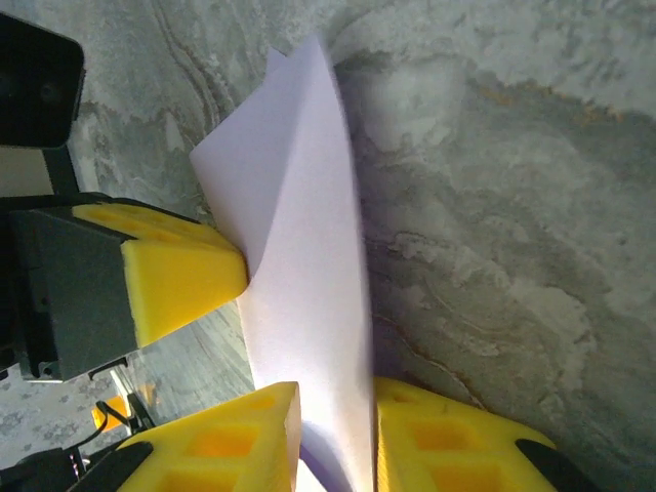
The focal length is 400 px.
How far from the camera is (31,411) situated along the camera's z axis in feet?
2.128

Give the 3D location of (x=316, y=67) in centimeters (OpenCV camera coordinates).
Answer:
(-0.3, -3.9, 8.7)

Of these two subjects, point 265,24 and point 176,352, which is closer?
point 265,24

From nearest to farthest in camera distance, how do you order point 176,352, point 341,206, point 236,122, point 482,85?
point 482,85, point 341,206, point 236,122, point 176,352

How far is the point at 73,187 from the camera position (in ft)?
1.514

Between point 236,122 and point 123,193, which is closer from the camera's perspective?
point 236,122

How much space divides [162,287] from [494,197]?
100 millimetres

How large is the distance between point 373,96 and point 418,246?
3.2 centimetres

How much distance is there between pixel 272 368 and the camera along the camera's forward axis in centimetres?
14.1

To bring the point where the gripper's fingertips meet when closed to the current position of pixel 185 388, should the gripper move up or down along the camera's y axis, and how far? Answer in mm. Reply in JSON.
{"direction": "down", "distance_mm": 66}

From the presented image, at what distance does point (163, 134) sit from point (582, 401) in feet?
0.618

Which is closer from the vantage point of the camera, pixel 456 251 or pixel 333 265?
pixel 456 251

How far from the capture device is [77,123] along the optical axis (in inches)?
14.65

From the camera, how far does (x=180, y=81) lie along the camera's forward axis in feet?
0.512

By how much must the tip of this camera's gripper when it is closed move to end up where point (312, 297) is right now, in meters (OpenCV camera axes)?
(-0.006, -0.021, 0.016)

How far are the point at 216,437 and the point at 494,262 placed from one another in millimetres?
58

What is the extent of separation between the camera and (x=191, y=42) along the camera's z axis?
14.1 cm

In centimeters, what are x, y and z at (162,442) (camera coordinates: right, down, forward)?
(-2.7, 3.2, 6.4)

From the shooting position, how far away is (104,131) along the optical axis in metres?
0.288

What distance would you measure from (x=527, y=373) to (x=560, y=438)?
0.012 m

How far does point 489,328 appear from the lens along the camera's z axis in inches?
2.86

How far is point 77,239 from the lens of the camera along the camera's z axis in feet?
0.401

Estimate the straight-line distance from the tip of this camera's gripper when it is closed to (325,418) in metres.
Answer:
0.029

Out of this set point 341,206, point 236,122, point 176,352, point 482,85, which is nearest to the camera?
point 482,85

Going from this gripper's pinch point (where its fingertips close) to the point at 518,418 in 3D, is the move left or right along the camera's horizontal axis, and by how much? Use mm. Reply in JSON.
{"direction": "right", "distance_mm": 33}

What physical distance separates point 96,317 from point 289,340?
0.203ft

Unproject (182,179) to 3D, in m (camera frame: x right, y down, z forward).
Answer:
(-0.066, -0.030, 0.181)
